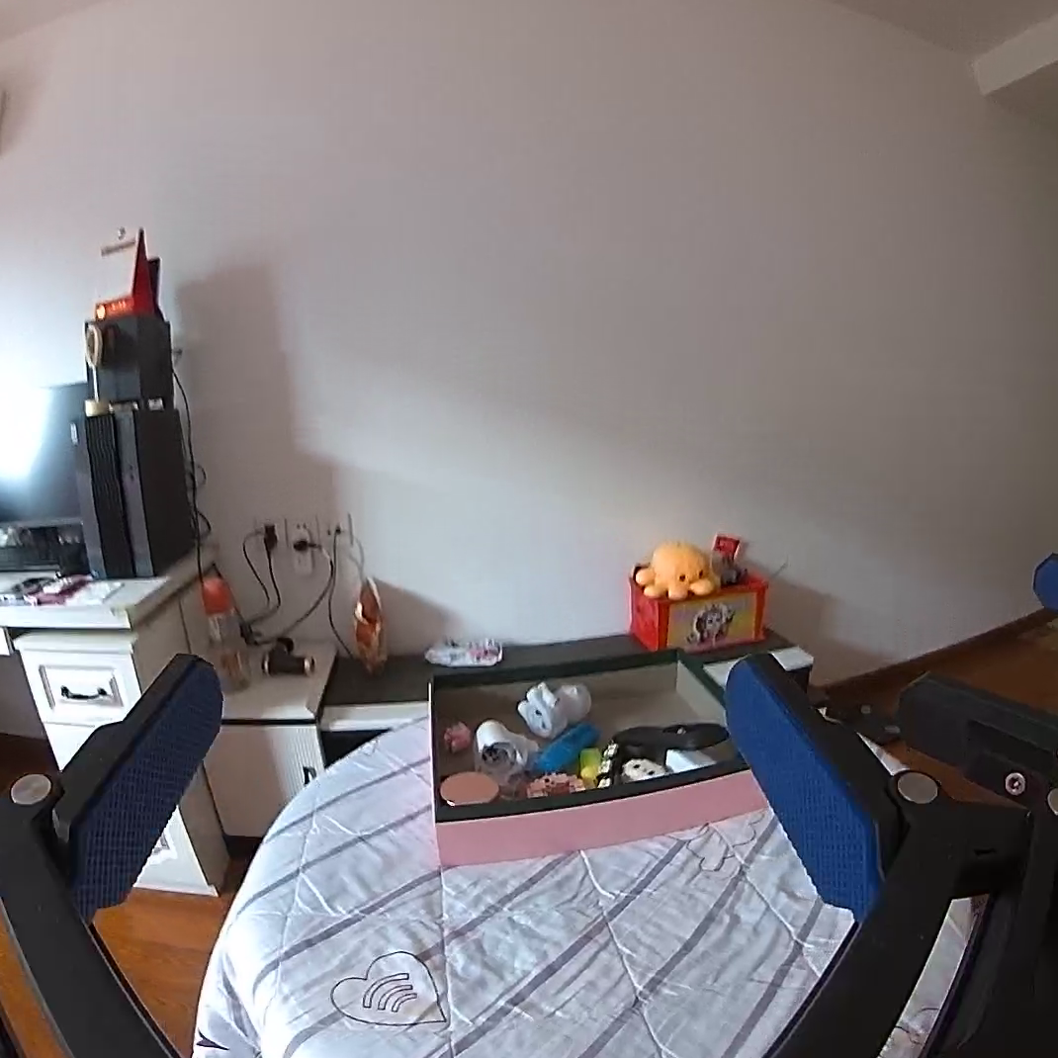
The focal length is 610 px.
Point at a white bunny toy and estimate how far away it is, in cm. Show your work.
Location: (545, 707)
Endpoints: (526, 723), (584, 685)
Size in the image = sqrt((584 - 526)**2 + (723 - 685)**2) = 69 px
Real size ~ 6.9 cm
Depth = focal length * real size / size in the image = 610 * 6.9 / 69 = 61.0 cm
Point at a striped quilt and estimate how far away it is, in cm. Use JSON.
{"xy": [375, 980], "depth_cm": 27.5}
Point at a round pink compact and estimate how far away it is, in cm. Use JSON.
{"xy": [463, 788], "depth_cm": 41.7}
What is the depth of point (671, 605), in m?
1.403
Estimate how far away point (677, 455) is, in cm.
159.3
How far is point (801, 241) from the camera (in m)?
1.573
